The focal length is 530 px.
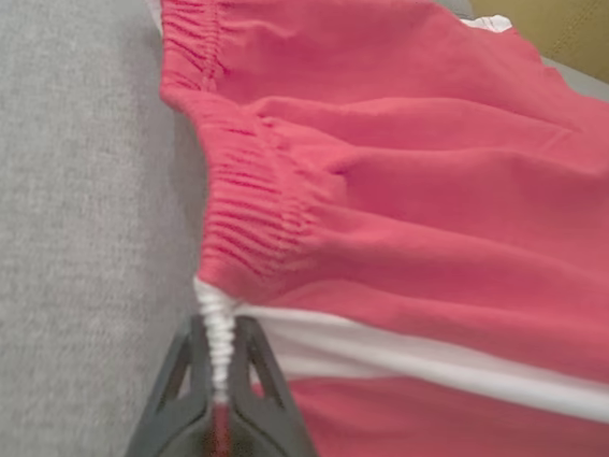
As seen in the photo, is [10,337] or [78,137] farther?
[78,137]

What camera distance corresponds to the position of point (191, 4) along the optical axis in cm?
16.8

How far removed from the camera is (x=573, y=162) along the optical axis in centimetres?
21.2

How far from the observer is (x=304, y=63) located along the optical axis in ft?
0.633

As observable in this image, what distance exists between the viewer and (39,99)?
0.156m

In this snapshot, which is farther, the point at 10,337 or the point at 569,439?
the point at 569,439

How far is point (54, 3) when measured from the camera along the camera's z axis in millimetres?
197

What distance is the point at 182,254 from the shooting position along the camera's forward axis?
142 millimetres

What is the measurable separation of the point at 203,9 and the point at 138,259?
0.084 m

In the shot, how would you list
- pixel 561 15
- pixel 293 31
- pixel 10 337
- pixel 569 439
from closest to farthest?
1. pixel 10 337
2. pixel 569 439
3. pixel 293 31
4. pixel 561 15

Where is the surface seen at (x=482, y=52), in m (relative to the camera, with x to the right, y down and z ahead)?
(0.076, -0.076, 0.251)

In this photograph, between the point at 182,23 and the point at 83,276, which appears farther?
the point at 182,23

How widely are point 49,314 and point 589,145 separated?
0.209 metres

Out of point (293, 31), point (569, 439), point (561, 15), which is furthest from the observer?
point (561, 15)

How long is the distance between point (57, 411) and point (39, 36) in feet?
0.450

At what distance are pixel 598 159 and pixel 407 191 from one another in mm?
106

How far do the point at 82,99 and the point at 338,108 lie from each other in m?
0.082

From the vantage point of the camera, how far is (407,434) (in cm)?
12.1

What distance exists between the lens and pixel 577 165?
211mm

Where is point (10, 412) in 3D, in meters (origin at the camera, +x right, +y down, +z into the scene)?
(-0.060, 0.038, 0.097)

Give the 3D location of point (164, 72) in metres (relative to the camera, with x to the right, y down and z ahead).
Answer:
(-0.041, -0.045, 0.153)

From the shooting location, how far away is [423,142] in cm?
18.9

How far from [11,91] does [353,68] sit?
4.79 inches
